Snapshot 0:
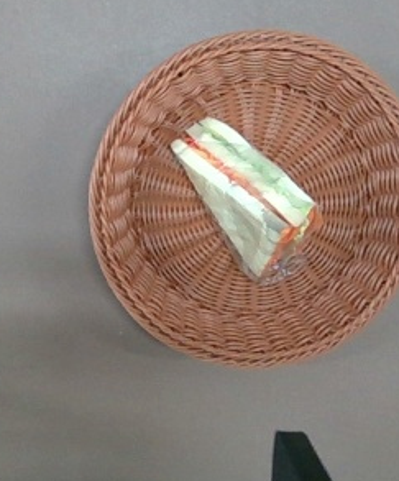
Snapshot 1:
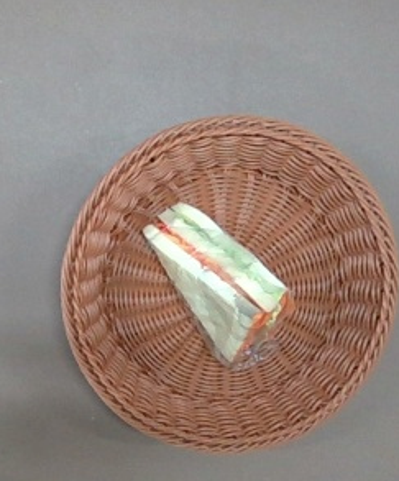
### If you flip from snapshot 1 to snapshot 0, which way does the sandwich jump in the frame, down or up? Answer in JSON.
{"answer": "up"}

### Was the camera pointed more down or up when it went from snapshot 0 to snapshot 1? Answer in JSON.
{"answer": "up"}

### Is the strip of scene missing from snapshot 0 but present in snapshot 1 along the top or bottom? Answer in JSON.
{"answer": "top"}

